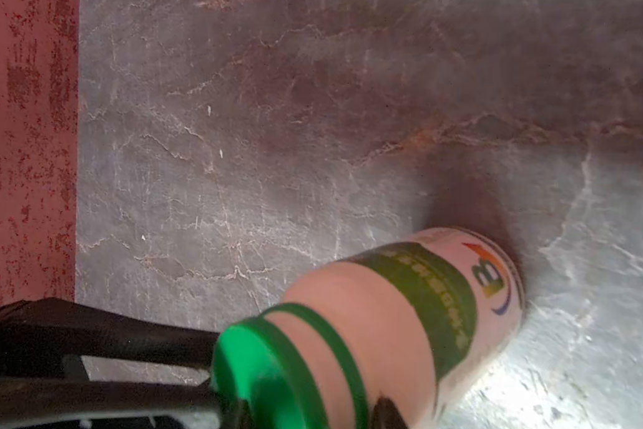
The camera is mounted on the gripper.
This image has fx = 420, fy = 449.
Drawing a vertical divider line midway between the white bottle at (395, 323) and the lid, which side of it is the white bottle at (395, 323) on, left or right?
right
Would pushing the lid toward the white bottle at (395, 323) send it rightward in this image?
yes
